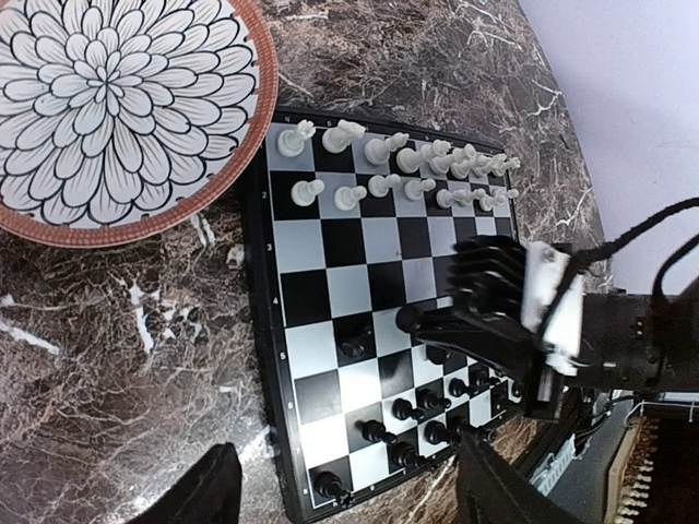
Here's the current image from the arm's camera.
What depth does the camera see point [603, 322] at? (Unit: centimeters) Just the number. 17
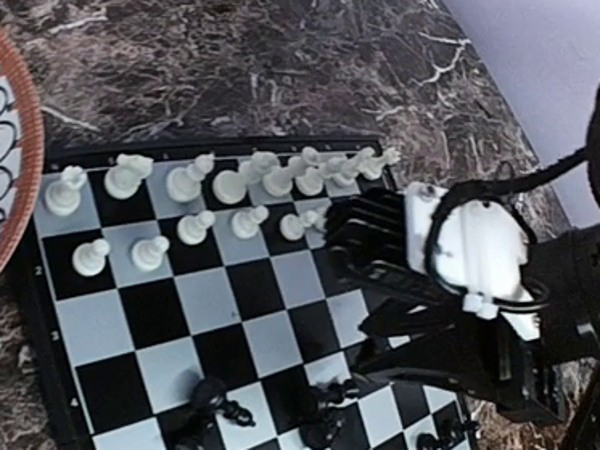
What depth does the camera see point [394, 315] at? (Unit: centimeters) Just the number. 28
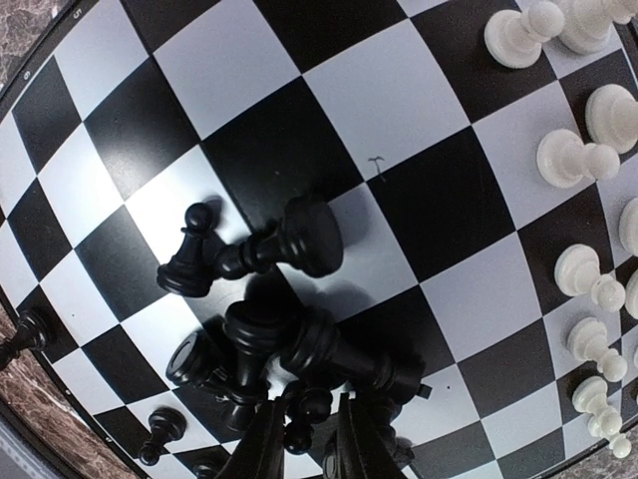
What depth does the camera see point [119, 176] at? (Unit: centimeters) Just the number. 9
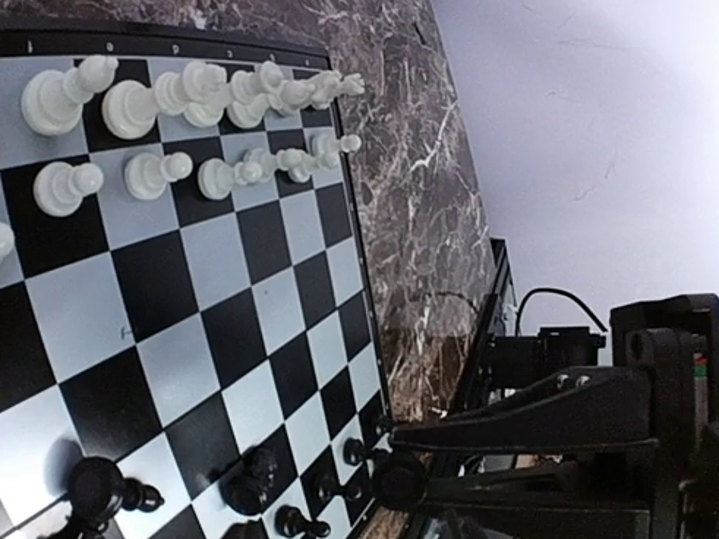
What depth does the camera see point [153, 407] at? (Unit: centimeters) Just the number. 16
